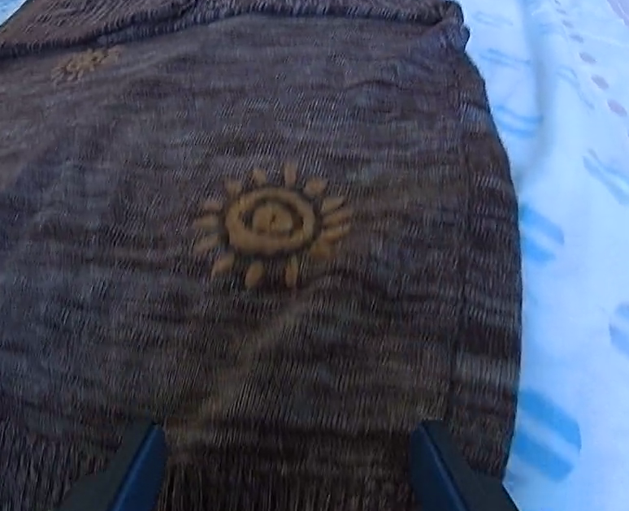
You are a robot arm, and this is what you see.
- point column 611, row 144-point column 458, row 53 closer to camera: point column 611, row 144
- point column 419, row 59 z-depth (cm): 23.7
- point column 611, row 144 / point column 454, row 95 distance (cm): 7.8
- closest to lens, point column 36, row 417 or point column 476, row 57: point column 36, row 417
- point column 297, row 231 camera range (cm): 16.6
